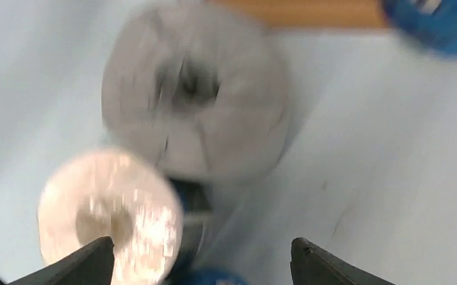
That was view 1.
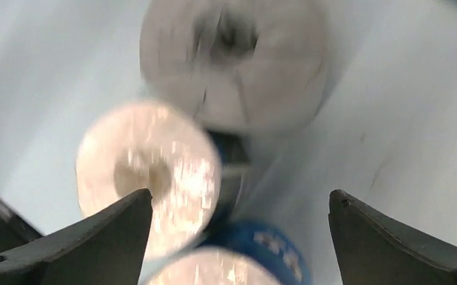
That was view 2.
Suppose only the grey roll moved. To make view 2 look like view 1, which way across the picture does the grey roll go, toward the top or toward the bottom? Toward the bottom
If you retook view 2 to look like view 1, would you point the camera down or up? Up
